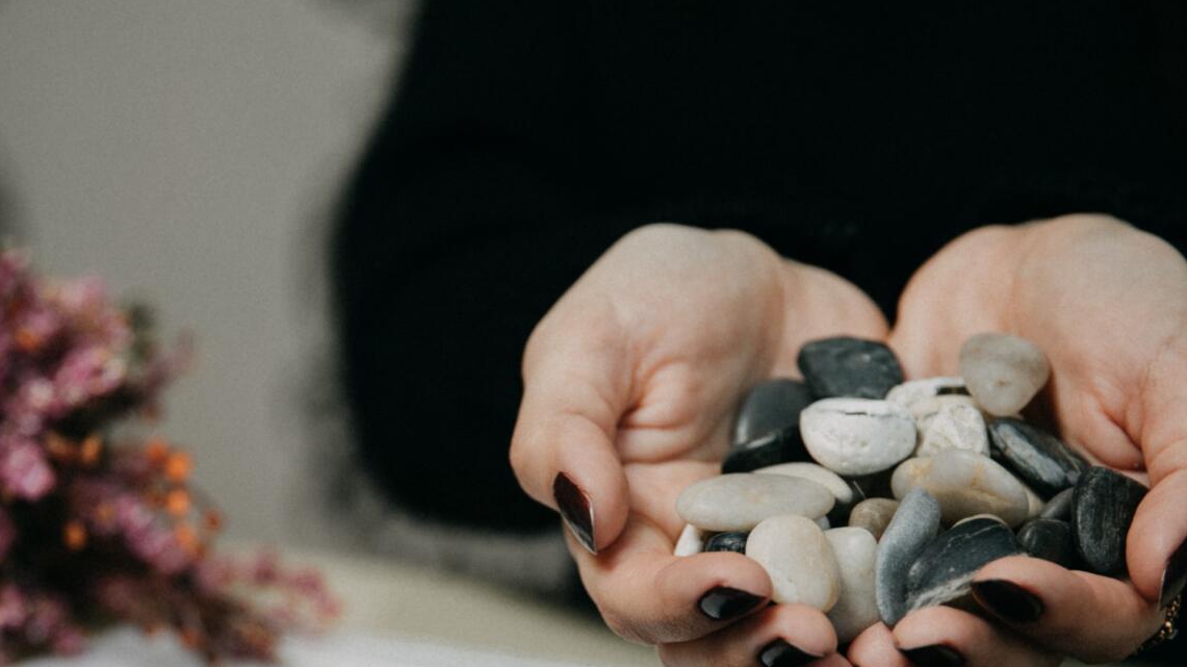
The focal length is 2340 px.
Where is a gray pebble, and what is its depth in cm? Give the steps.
Location: (750, 502)
Endpoints: (678, 506), (835, 499)
Size in the image = √((835 - 678)² + (506 - 499)²) = 157 px
Actual size ≈ 3.4 cm
Depth = focal length · actual size / size in the image = 2340 · 3.4 / 157 = 50.7 cm
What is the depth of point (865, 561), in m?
0.494
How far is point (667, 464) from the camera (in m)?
0.574
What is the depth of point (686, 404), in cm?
57.5
